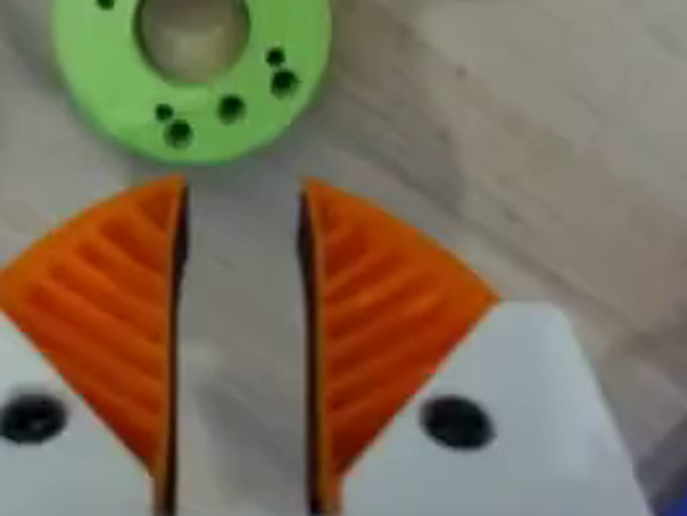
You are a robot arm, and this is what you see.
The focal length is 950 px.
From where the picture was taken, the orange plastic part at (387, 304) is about 134 millimeters away.
